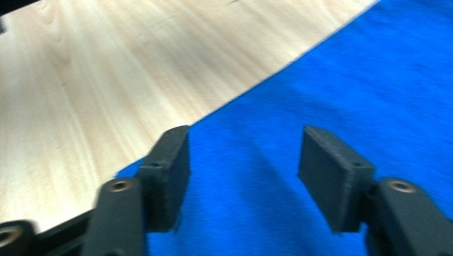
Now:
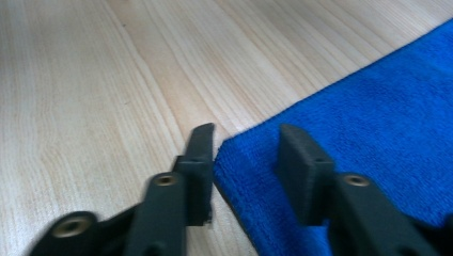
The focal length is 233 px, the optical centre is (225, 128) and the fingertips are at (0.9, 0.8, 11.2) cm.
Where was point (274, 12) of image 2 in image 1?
[179, 57]
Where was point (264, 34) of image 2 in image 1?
[169, 77]
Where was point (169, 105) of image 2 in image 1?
[90, 144]
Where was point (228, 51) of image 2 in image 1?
[139, 95]
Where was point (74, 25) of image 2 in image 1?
[25, 89]
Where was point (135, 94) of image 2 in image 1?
[65, 139]
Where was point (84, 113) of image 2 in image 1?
[26, 159]
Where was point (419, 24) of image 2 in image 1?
[293, 51]
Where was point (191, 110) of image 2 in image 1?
[105, 146]
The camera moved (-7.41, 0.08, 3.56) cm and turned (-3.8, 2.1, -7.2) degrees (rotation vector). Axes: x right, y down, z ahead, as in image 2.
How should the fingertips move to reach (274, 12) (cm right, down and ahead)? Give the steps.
Match in image 1: (179, 57)
Lens distortion: small
Without the rotation = (179, 57) rotated by (3.8, -2.1, 7.2) degrees = (179, 33)
Shift in x = 179 - 274 = -95 px
Pixels from centre = 179 - 225 = -46 px
Depth = (focal length × move right - pixels from centre × move ahead) / shift = (233 × (-7.41) - (-46) × 3.56) / (-95) = (-1726.53 - (-163.76)) / (-95) = -1562.77 / (-95) = 16.5 cm
Right of the camera = (x - centre x) × depth / focal length = (274 - 225) × 16.5 / 233 = 3.5 cm
Down from the camera = (y - centre y) × depth / focal length = (12 - 128) × 16.5 / 233 = -8.2 cm
Offset = (right, down, depth) - fingertips = (3.5, -8.2, 16.5) - (0.9, 0.8, 11.2) = (2.6, -9.0, 5.3) cm
Between the fingers? no
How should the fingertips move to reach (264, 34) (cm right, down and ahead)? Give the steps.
Match in image 1: (169, 77)
Lens distortion: small
Without the rotation = (169, 77) rotated by (3.8, -2.1, 7.2) degrees = (167, 53)
Shift in x = 167 - 264 = -97 px
Pixels from centre = 167 - 225 = -58 px
Depth = (focal length × move right - pixels from centre × move ahead) / shift = (233 × (-7.41) - (-58) × 3.56) / (-97) = (-1726.53 - (-206.48)) / (-97) = -1520.05 / (-97) = 15.7 cm
Right of the camera = (x - centre x) × depth / focal length = (264 - 225) × 15.7 / 233 = 2.6 cm
Down from the camera = (y - centre y) × depth / focal length = (34 - 128) × 15.7 / 233 = -6.3 cm
Offset = (right, down, depth) - fingertips = (2.6, -6.3, 15.7) - (0.9, 0.8, 11.2) = (1.7, -7.1, 4.5) cm
Between the fingers? no
